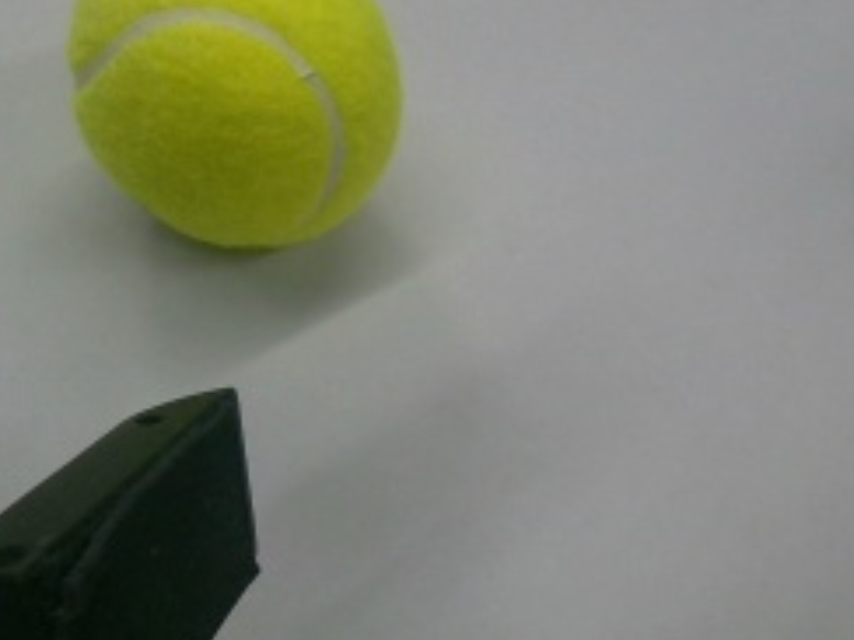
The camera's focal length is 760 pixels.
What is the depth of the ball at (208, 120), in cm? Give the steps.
Real span: about 6.1 cm
Endpoints: (78, 120), (400, 120)
Span in pixels = 400 - 78 = 322 px
Distance from the camera = focal length * real span / span in pixels = 760 * 6.1 / 322 = 14.4 cm
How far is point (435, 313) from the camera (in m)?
0.190
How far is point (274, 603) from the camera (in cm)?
15.0
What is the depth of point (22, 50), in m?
0.190
